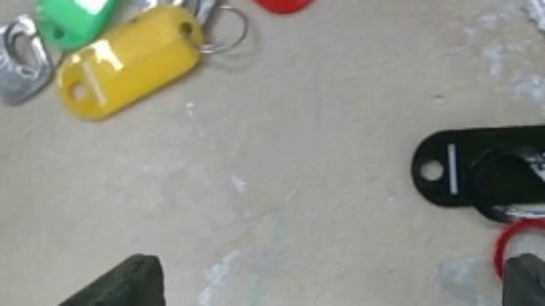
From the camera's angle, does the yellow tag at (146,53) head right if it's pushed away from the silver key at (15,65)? yes
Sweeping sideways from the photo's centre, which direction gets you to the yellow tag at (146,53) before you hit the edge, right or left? left
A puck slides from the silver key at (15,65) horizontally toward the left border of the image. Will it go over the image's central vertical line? no
